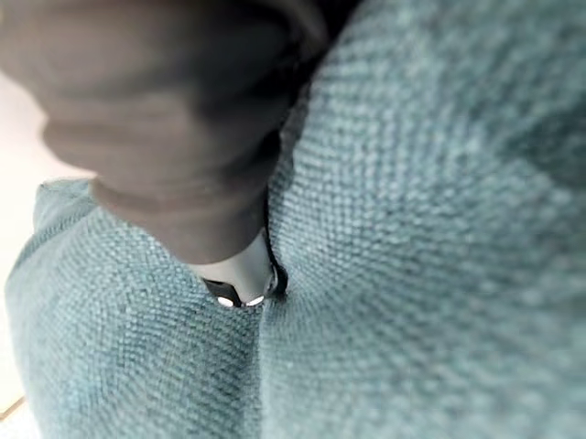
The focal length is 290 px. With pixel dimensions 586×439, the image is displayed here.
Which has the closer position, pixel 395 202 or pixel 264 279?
pixel 395 202

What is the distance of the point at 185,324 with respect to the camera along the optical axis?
8.5cm

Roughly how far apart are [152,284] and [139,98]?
57 millimetres

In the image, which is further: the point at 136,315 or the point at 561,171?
the point at 136,315

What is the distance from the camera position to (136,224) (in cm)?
7.1

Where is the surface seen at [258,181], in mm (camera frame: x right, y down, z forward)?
(-5, -13, 69)

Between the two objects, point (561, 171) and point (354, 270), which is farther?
point (354, 270)

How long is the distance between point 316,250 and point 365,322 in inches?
0.82

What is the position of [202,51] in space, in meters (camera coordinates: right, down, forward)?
(-0.012, -0.029, 0.046)

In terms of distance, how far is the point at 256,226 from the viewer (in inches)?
3.10

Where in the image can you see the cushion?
[402, 230]

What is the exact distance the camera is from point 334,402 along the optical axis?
0.062m

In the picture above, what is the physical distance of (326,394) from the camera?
0.212ft

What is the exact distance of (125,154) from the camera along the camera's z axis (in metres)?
0.055

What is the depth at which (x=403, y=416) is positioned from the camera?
0.050m

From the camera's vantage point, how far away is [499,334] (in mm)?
43
